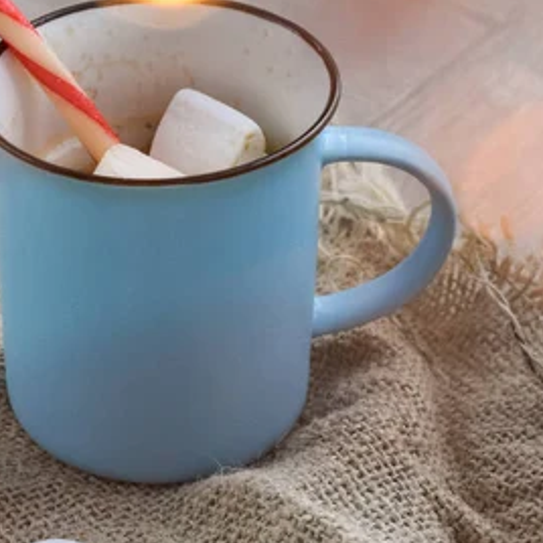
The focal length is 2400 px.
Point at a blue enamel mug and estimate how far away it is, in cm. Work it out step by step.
Position in the image: (185, 254)
Endpoints: (140, 481), (213, 3)
Apparent span = sqrt((213 - 140)^2 + (481 - 3)^2) = 484 px
Physical span: about 10.5 cm
Distance = focal length * physical span / apparent span = 2400 * 10.5 / 484 = 52.1 cm
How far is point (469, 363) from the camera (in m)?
0.57
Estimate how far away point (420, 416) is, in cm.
54.4
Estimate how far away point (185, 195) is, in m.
0.49
